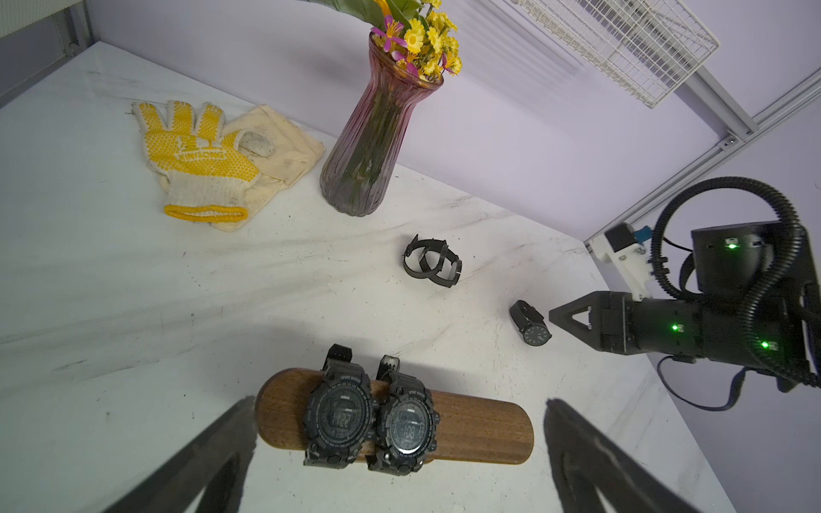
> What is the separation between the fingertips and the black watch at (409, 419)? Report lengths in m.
About 0.143 metres.
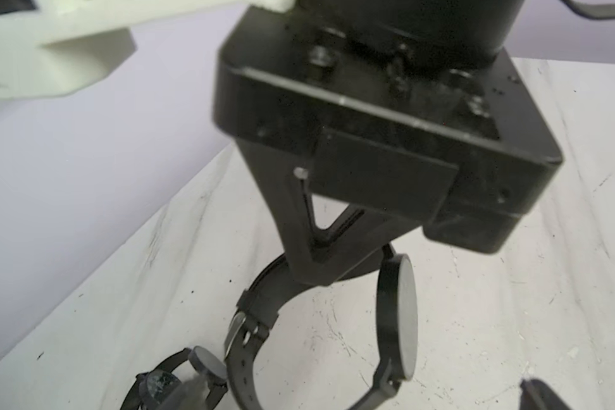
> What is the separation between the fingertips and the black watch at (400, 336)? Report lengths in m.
About 0.069 metres.
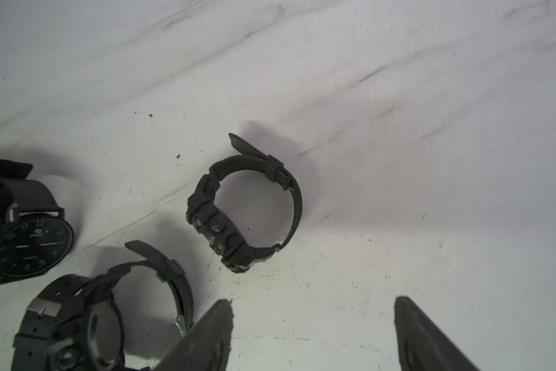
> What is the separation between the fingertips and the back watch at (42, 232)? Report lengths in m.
About 0.197 metres.
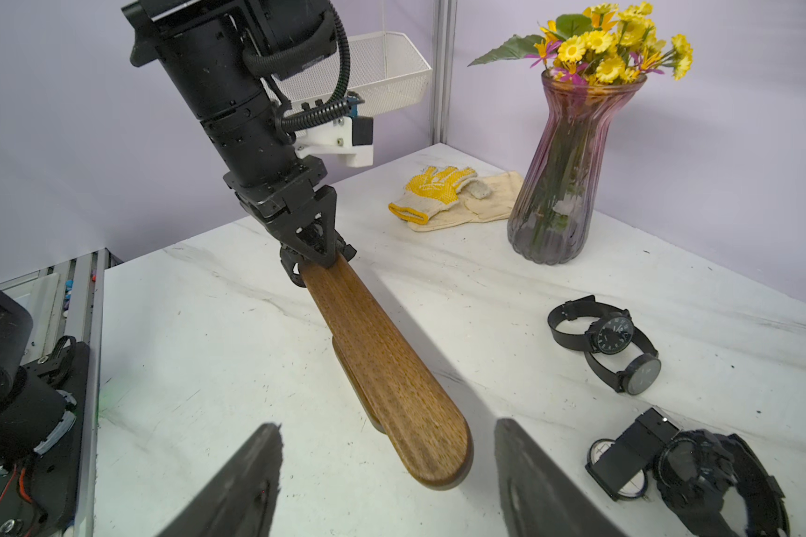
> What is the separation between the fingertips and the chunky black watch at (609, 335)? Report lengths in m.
About 0.305 metres.
